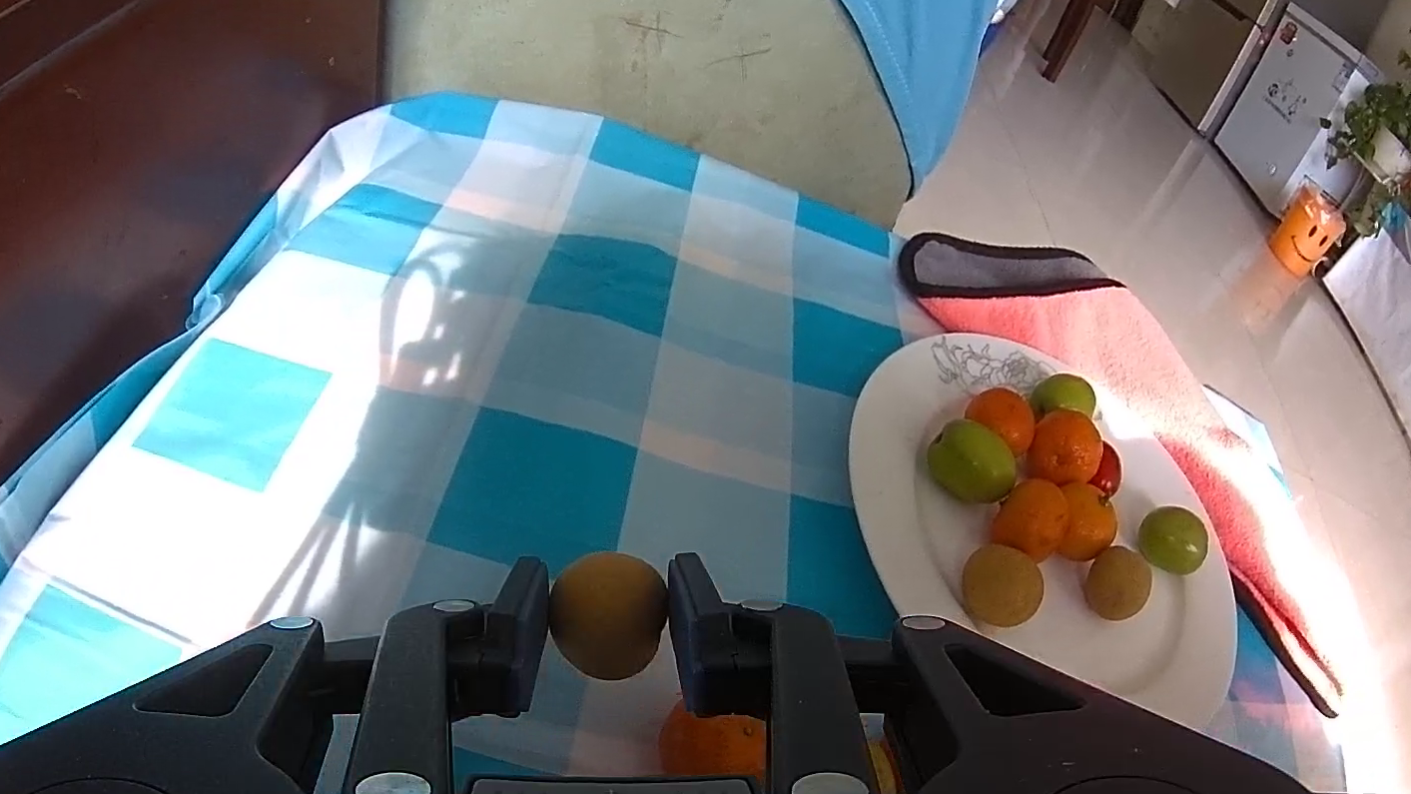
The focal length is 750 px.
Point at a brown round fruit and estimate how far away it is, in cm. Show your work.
Pixel: (609, 599)
Endpoints: (608, 552), (608, 679)
Size in the image = 679 - 552 = 127 px
Real size ≈ 2.6 cm
Distance from the camera = focal length * real size / size in the image = 750 * 2.6 / 127 = 15.4 cm
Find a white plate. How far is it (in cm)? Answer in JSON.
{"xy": [1169, 657], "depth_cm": 22.2}
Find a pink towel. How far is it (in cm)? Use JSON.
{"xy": [1048, 302], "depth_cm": 34.4}
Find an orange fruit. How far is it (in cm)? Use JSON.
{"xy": [1031, 522], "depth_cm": 22.9}
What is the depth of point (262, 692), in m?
0.073
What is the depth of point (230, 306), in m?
0.267
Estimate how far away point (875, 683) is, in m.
0.092
